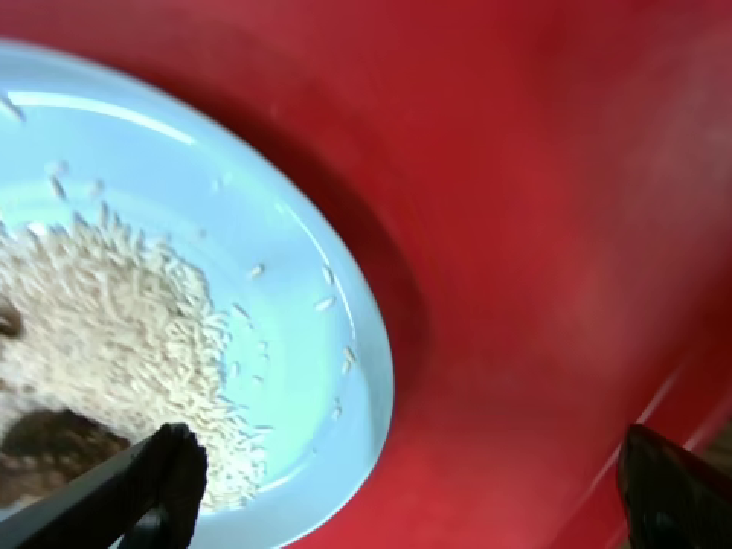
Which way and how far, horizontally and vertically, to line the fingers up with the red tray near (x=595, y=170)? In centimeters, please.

5.3cm right, 3.7cm up

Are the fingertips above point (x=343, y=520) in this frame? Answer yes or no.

yes

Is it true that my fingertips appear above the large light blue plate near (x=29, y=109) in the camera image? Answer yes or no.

no

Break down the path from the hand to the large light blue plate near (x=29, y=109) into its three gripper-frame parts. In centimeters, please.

8.9cm left, 5.7cm up, 5.0cm forward

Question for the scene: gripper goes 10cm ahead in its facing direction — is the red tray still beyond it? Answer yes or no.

no

